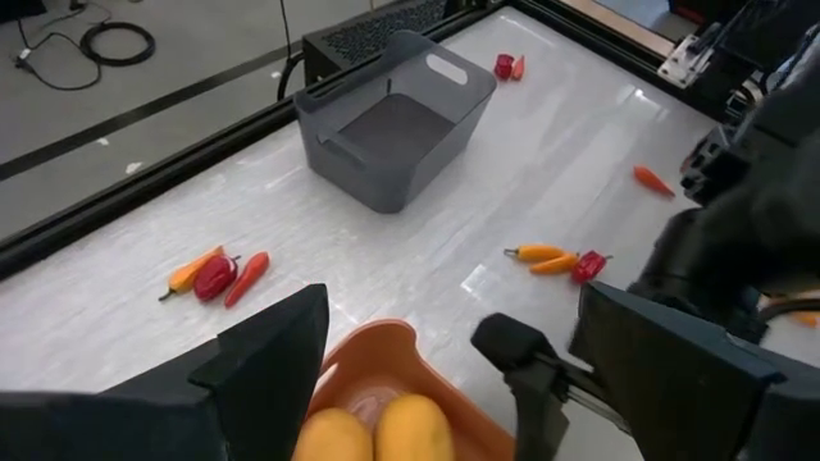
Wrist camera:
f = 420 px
> Measure how far the carrot at <258, 264> is from the gripper's fingertips. Use cm. Tell me briefly.
28.7 cm from the fingertips.
> remaining fingertip advance to the red pepper at <591, 264>? Use cm. Tell me briefly.
27.6 cm more.
> Which way in the onboard image, up or down, gets the tool pointing at the orange-brown tray at <374, 366>? Tell me briefly.
The gripper should go down.
